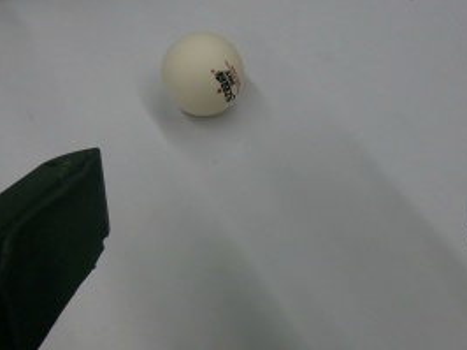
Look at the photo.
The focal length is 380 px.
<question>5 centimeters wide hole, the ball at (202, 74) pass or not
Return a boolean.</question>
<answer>True</answer>
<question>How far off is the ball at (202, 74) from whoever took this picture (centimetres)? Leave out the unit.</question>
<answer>16.8</answer>
